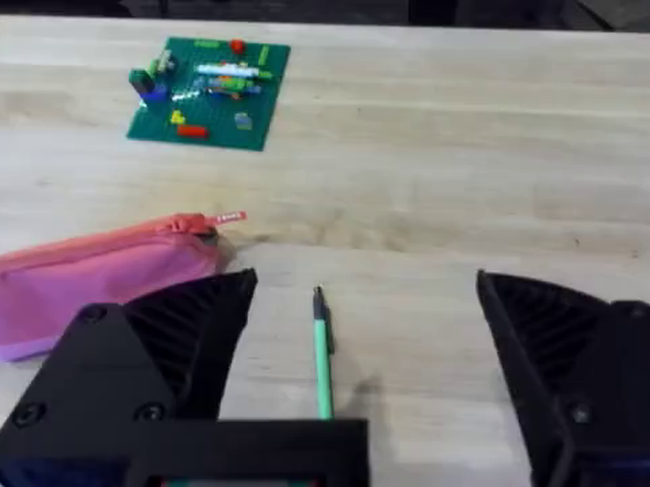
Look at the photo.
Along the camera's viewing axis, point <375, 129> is 55.7 cm out.
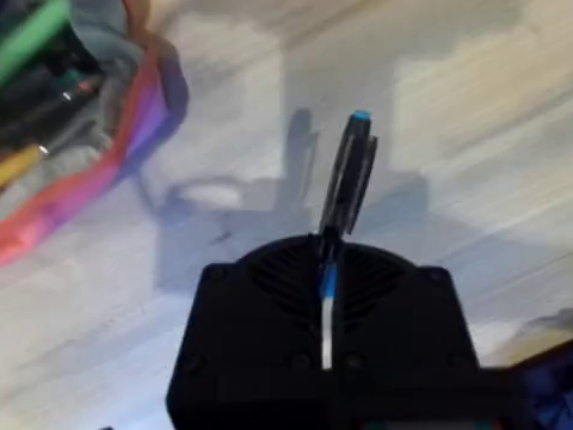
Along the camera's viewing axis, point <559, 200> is 25.3 cm out.
